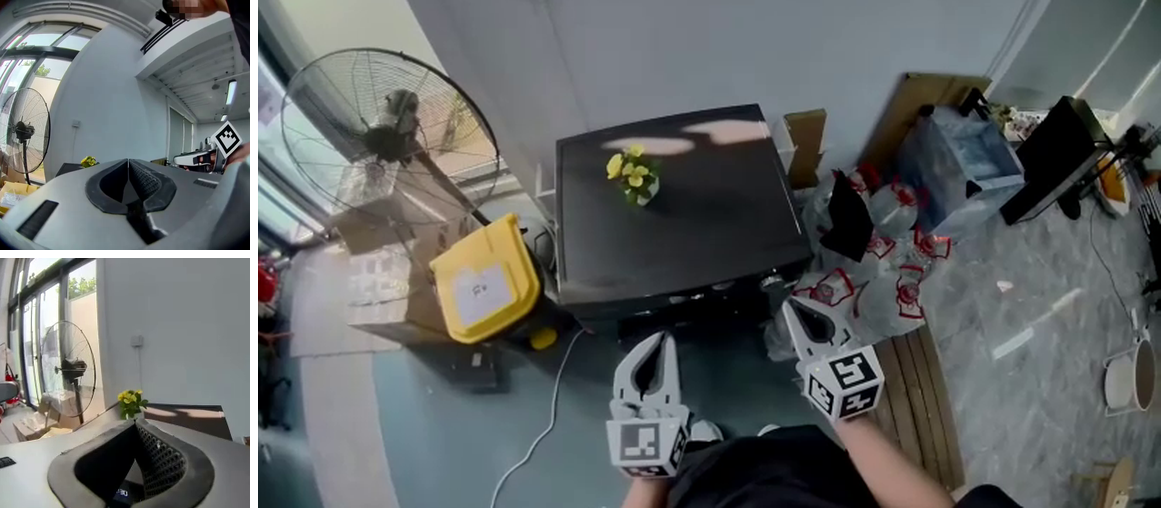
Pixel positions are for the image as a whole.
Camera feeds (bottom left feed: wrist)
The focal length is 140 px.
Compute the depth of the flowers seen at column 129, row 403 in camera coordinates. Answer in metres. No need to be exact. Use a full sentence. Looking through the camera, the flowers seen at column 129, row 403 is about 0.53 metres away.
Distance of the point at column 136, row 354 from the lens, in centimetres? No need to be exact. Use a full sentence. Relative to the camera, the point at column 136, row 354 sits at a depth of 106 centimetres.
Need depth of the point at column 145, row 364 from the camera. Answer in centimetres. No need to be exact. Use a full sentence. The camera is separated from the point at column 145, row 364 by 105 centimetres.
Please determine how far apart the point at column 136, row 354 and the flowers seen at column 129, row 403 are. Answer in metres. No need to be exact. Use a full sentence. In the real scene, the point at column 136, row 354 and the flowers seen at column 129, row 403 are separated by 0.62 metres, point to point.
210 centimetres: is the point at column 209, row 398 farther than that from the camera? No.
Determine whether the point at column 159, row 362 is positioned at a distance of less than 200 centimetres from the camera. Yes.
